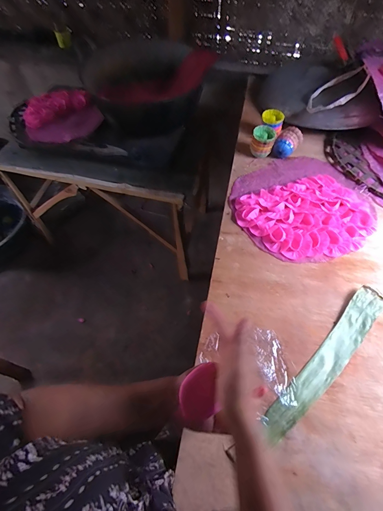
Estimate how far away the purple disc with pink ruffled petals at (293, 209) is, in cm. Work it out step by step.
Edge pixels: (231, 211), (376, 212)
Actual span ≈ 36.5 cm
Span in pixels = √((376 − 231)² + (212 − 211)²) = 145 px
Focal length ≈ 280 px
Depth = focal length × actual span / span in pixels = 280 × 36.5 / 145 = 70.5 cm
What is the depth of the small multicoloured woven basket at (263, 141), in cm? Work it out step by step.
Edge pixels: (263, 124), (263, 158)
Actual span ≈ 9.6 cm
Span in pixels = 158 − 124 = 34 px
Depth = focal length × actual span / span in pixels = 280 × 9.6 / 34 = 79.1 cm
